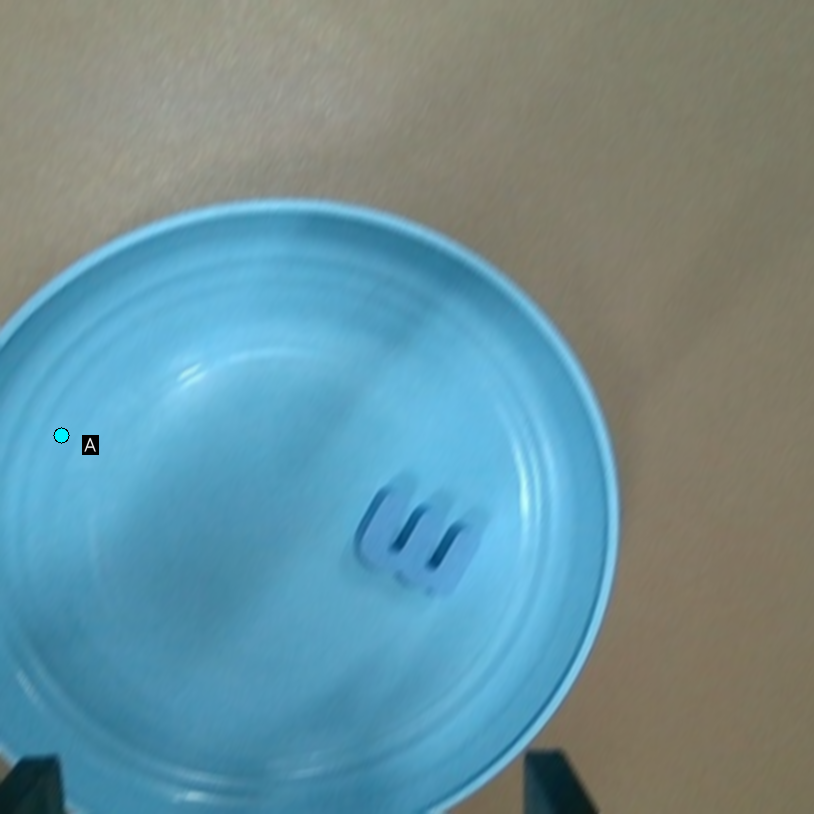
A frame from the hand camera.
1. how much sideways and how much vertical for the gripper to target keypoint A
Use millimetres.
Go 70 mm left and 65 mm up.
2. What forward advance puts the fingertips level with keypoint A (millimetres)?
Around 66 mm forward.
